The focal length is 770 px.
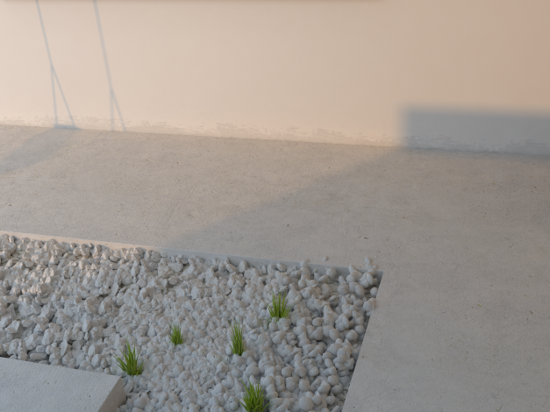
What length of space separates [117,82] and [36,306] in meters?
1.60

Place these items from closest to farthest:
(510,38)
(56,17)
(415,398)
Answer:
1. (415,398)
2. (510,38)
3. (56,17)

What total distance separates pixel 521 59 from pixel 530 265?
1.05 meters

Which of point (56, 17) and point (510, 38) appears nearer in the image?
point (510, 38)

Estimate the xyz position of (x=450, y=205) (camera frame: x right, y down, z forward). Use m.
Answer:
(0.75, 0.00, 3.35)

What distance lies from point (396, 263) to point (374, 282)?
0.13 metres

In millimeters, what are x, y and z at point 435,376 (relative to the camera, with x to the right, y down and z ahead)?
(506, 538, 2427)

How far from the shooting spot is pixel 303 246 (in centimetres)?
314

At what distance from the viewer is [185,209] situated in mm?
3473

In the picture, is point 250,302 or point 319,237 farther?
point 319,237

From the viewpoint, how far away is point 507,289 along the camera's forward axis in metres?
2.80

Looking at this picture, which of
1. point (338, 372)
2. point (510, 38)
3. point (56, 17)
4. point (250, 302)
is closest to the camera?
point (338, 372)

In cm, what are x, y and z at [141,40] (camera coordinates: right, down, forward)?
(-68, -83, 398)

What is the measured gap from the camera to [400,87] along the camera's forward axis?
147 inches

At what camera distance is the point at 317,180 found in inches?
143

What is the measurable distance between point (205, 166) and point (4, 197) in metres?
0.98

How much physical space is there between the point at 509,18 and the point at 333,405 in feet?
6.37

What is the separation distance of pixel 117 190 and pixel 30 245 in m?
0.53

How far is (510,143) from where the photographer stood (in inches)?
146

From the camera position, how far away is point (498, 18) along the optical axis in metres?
3.46

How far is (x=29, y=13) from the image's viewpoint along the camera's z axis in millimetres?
4081

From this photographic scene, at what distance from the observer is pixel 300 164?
12.4 feet

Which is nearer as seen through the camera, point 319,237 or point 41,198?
point 319,237
